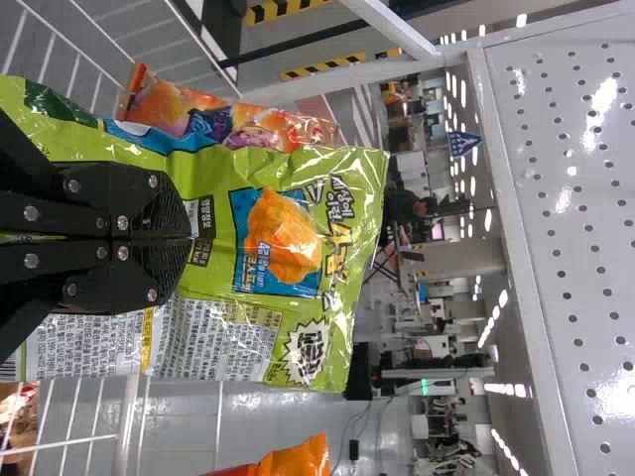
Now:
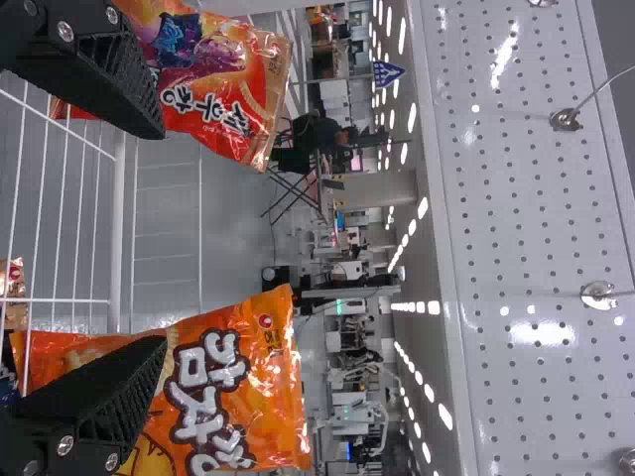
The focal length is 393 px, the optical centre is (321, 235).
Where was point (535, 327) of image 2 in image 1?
out of view
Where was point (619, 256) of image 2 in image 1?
out of view
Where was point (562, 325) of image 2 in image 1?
out of view
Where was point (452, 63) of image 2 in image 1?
[537, 132]
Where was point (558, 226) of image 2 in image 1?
out of view
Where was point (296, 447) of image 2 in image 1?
out of view
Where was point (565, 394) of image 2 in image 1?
out of view
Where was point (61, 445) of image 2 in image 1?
out of view
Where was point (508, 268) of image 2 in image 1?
out of view
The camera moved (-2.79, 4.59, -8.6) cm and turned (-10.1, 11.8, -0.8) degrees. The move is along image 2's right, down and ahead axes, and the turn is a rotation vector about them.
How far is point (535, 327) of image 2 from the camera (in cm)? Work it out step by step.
Match in image 1: out of view, so can't triangulate
Estimated depth ≈ 36.2 cm
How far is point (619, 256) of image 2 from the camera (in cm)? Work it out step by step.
Match in image 1: out of view, so can't triangulate
Estimated depth ≈ 36.3 cm
